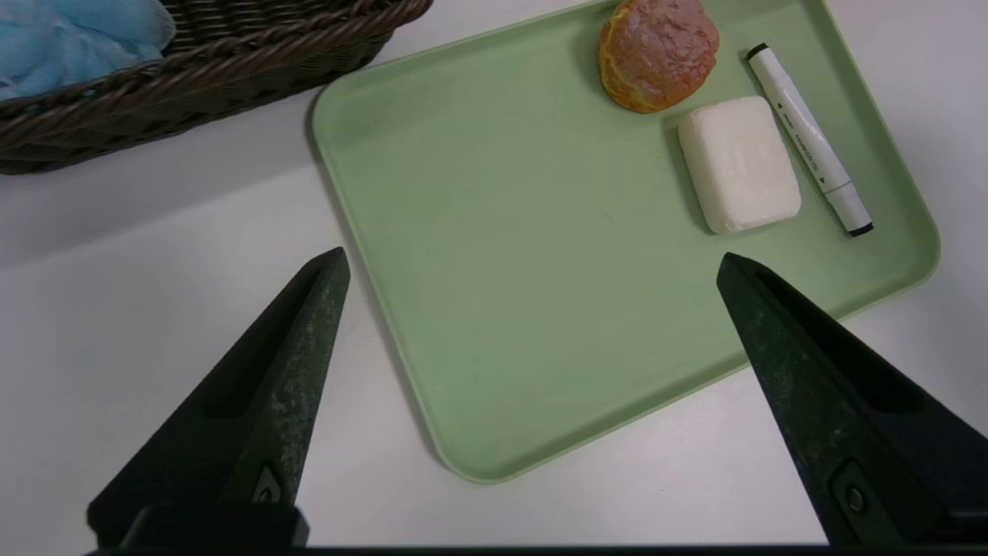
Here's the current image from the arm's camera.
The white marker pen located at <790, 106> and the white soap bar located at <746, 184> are 3.2 inches apart.
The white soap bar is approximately 2.5 inches in width.
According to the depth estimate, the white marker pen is 13.7 inches from the camera.
